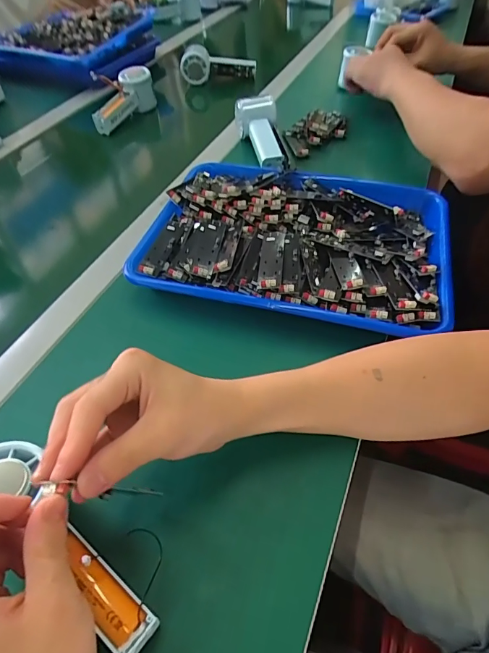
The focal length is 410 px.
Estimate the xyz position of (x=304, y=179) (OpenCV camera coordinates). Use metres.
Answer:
(0.078, -0.190, 0.533)

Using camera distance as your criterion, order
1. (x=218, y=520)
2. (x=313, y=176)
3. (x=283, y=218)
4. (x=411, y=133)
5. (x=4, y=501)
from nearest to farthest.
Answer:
(x=4, y=501)
(x=218, y=520)
(x=283, y=218)
(x=313, y=176)
(x=411, y=133)

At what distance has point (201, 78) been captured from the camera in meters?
0.825

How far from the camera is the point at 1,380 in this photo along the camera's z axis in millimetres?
379

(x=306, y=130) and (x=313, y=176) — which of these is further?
(x=306, y=130)

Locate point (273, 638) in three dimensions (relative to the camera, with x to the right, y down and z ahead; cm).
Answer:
(1.9, 19.7, 26.0)

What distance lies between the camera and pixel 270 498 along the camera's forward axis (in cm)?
30.4

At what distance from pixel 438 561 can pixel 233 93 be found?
89.1cm

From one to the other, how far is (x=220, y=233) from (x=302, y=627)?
368 millimetres

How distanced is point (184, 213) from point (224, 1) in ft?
3.653

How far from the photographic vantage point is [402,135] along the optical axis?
24.31 inches

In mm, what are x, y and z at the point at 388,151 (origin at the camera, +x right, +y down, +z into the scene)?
(224, -272, 639)

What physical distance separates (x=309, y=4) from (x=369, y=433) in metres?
1.373

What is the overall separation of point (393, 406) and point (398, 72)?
1.791 feet

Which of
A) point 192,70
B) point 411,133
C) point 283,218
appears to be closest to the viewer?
point 283,218

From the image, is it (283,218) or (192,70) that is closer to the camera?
(283,218)

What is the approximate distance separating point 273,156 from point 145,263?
0.890ft

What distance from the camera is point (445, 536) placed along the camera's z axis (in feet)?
1.381

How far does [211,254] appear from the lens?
44.7 centimetres

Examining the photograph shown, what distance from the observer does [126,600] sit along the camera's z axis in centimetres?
24.2

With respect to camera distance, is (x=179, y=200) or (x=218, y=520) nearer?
(x=218, y=520)

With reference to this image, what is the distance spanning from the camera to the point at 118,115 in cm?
71.4

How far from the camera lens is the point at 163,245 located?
18.06 inches
